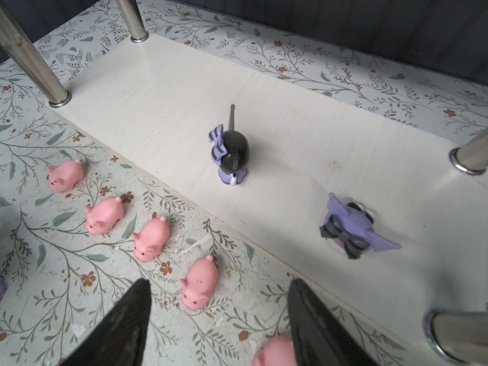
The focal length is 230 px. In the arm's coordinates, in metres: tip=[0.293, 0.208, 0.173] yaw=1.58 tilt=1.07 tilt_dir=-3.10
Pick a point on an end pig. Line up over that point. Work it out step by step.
End pig: pixel (275, 352)
Going straight down, the gripper lands at: (227, 313)
Error right in the picture ≈ 0.042 m
Error up in the picture ≈ -0.028 m
Picture right, in the arm's axes = (cos(yaw), sin(yaw)) = (cos(1.58), sin(1.58)) = (-0.009, 1.000)
Picture up, in the arm's axes = (-sin(yaw), cos(yaw)) = (-1.000, -0.009)
Move = error right × picture right + error up × picture up = 0.042 × (-0.009, 1.000) + (-0.028) × (-1.000, -0.009) = (0.028, 0.042) m
New position = tip + move = (0.293, 0.208) + (0.028, 0.042) = (0.321, 0.250) m
Distance to move = √(0.028² + 0.042²) = 0.050 m
Lined up already (within 0.02 m)? 0.050 ≥ 0.02, so no
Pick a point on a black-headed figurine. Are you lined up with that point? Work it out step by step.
Black-headed figurine: pixel (232, 154)
Going straight down, the gripper lands at: (227, 313)
Error right in the picture ≈ 0.010 m
Error up in the picture ≈ 0.099 m
Picture right, in the arm's axes = (cos(yaw), sin(yaw)) = (cos(1.58), sin(1.58)) = (-0.009, 1.000)
Picture up, in the arm's axes = (-sin(yaw), cos(yaw)) = (-1.000, -0.009)
Move = error right × picture right + error up × picture up = 0.010 × (-0.009, 1.000) + 0.099 × (-1.000, -0.009) = (-0.099, 0.009) m
New position = tip + move = (0.293, 0.208) + (-0.099, 0.009) = (0.194, 0.217) m
Distance to move = √((-0.099)² + 0.009²) = 0.099 m
Lined up (within 0.02 m)? 0.099 ≥ 0.02, so no
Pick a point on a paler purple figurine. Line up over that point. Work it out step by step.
Paler purple figurine: pixel (352, 223)
Going straight down, the gripper lands at: (227, 313)
Error right in the picture ≈ 0.096 m
Error up in the picture ≈ 0.046 m
Picture right, in the arm's axes = (cos(yaw), sin(yaw)) = (cos(1.58), sin(1.58)) = (-0.009, 1.000)
Picture up, in the arm's axes = (-sin(yaw), cos(yaw)) = (-1.000, -0.009)
Move = error right × picture right + error up × picture up = 0.096 × (-0.009, 1.000) + 0.046 × (-1.000, -0.009) = (-0.047, 0.096) m
New position = tip + move = (0.293, 0.208) + (-0.047, 0.096) = (0.246, 0.304) m
Distance to move = √((-0.047)² + 0.096²) = 0.107 m
Lined up already (within 0.02 m)? 0.107 ≥ 0.02, so no
